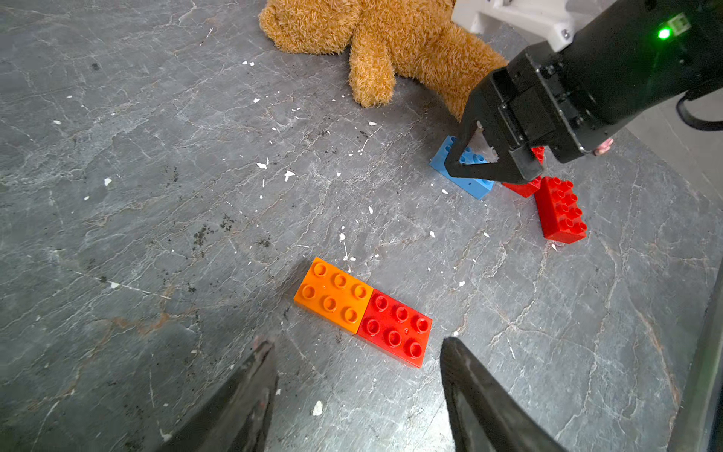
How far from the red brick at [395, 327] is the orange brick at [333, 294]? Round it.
5 cm
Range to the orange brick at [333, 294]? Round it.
18 cm
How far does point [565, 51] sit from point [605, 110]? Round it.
4 cm
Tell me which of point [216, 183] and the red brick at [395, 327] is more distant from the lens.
Point [216, 183]
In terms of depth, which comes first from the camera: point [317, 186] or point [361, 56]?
Point [317, 186]
